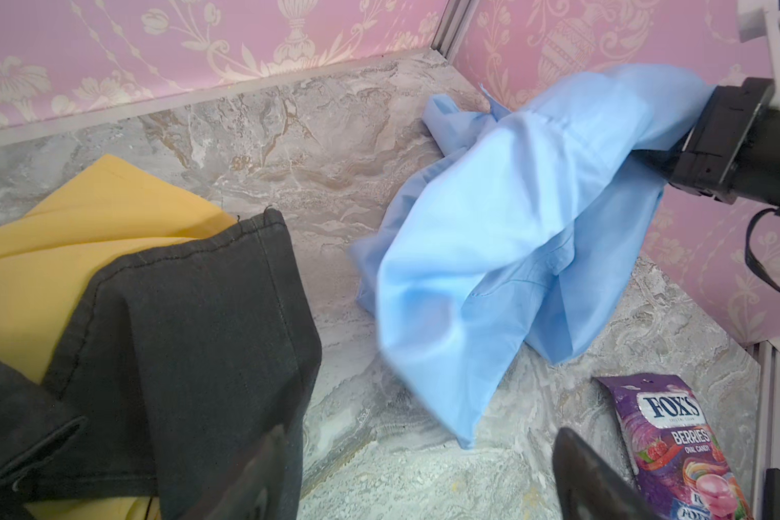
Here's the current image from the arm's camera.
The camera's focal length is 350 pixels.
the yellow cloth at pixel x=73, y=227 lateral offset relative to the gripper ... Left 23.8 centimetres
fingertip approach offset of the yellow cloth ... 16.2 centimetres
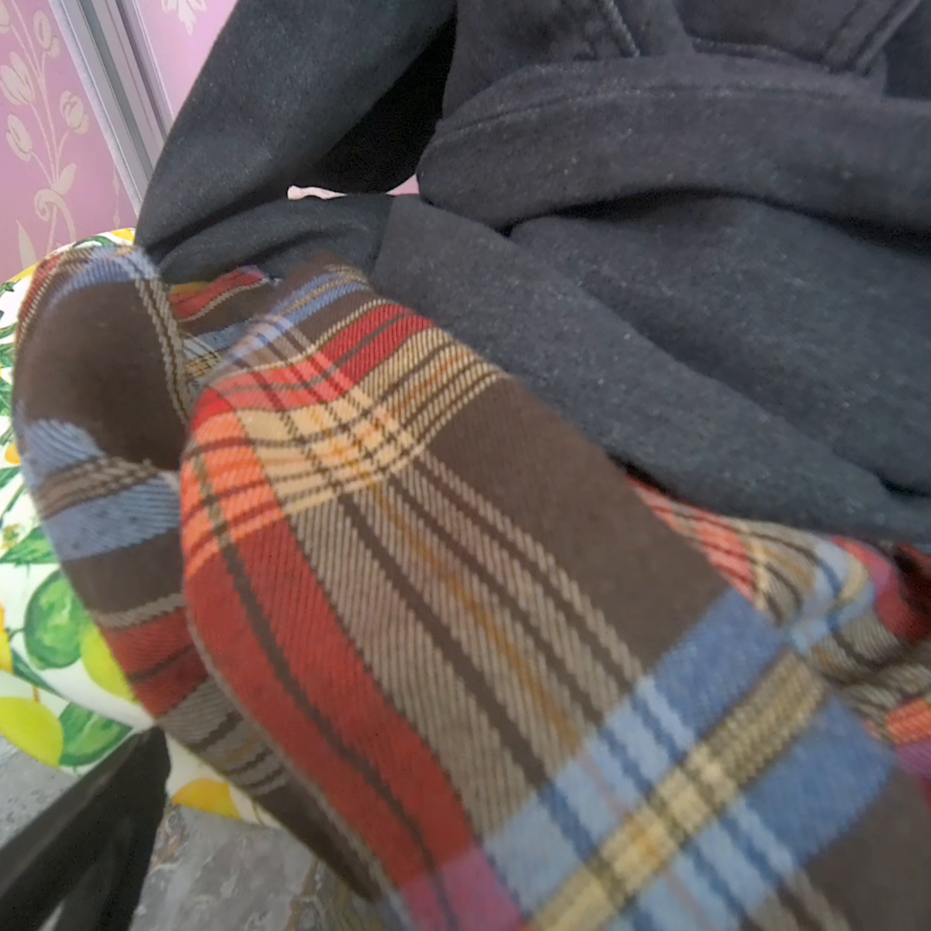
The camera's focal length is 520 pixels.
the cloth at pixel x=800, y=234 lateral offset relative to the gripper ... Right 6.6 centimetres
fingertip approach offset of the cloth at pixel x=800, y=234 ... 3.3 centimetres
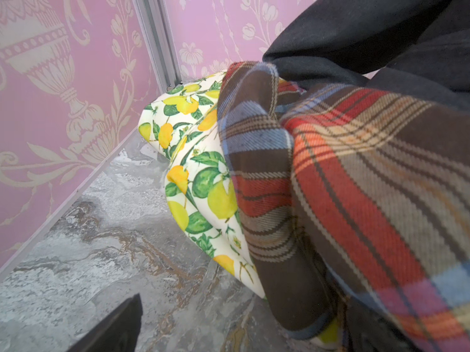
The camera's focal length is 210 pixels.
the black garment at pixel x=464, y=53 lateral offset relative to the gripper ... Right 12.1 centimetres
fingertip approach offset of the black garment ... 7.0 centimetres
